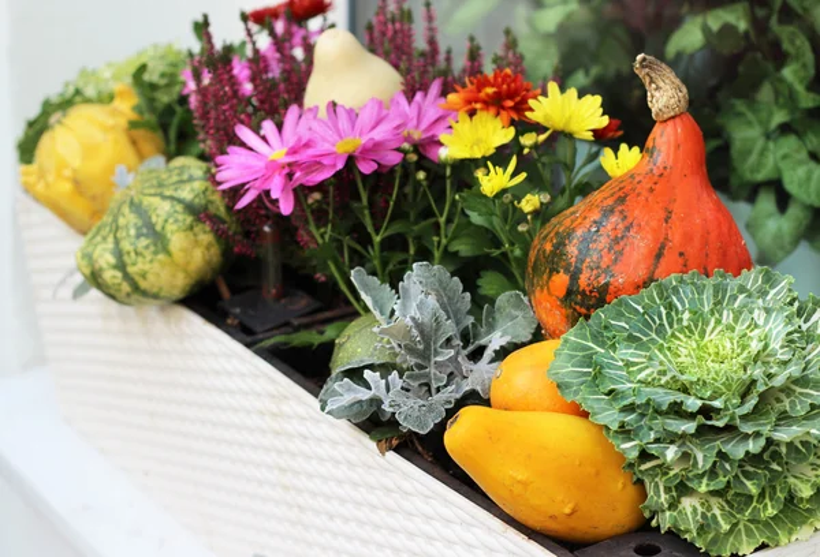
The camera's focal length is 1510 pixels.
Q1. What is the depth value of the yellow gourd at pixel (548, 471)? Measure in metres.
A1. 0.783 m

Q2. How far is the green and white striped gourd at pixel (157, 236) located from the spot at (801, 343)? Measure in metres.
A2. 0.492 m

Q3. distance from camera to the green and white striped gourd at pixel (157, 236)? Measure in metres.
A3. 1.082 m

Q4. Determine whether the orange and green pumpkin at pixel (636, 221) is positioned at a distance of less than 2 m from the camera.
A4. yep

